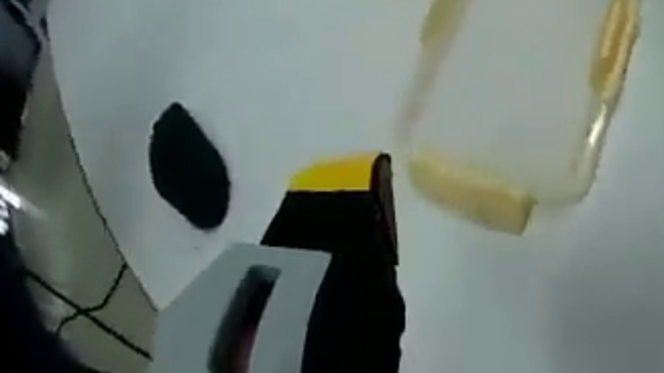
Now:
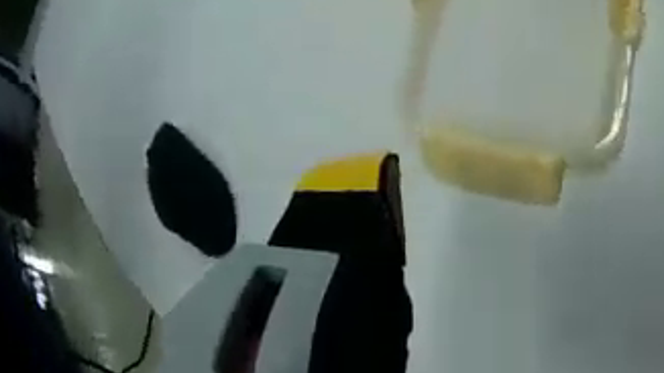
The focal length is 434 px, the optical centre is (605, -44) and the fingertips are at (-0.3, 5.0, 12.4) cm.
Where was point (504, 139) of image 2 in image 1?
[483, 172]
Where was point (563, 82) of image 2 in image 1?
[543, 129]
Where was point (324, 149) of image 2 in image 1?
[323, 148]
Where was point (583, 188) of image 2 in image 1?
[550, 223]
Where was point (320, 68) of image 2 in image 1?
[330, 80]
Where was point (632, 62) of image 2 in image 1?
[607, 120]
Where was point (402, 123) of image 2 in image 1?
[395, 143]
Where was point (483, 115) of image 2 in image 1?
[469, 147]
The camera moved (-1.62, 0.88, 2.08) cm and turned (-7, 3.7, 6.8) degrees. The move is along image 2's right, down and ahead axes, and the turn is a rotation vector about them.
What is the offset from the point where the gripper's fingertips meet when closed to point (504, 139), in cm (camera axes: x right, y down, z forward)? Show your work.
Match in image 1: (483, 172)
Lens distortion: too large to triangulate
Depth by eye ~ 18.0 cm
Right of the camera ~ -4.6 cm
Down from the camera ~ 8.3 cm
From the fingertips = (right, down, depth) - fingertips = (-4.6, 8.3, 18.0) - (-0.3, 5.0, 12.4) = (-4.3, 3.3, 5.6) cm
If I closed now, would that point be between the fingertips? no
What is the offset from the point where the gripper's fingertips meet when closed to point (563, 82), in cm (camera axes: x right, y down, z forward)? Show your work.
Match in image 1: (543, 129)
Lens distortion: small
With the camera's turn undone = (543, 129) rotated by (7, -3.7, -6.8) degrees = (535, 79)
Shift in x = 535 - 563 = -28 px
Pixels from centre = 535 - 605 = -70 px
Depth = (focal length * move right - pixels from centre * move ahead) / shift = (434 * (-1.62) - (-70) * 2.08) / (-28) = (-703.08 - (-145.6)) / (-28) = -557.48 / (-28) = 19.9 cm
Right of the camera ~ -2.0 cm
Down from the camera ~ 6.0 cm
From the fingertips = (right, down, depth) - fingertips = (-2.0, 6.0, 19.9) - (-0.3, 5.0, 12.4) = (-1.7, 1.0, 7.5) cm
If I closed now, would that point be between the fingertips? no
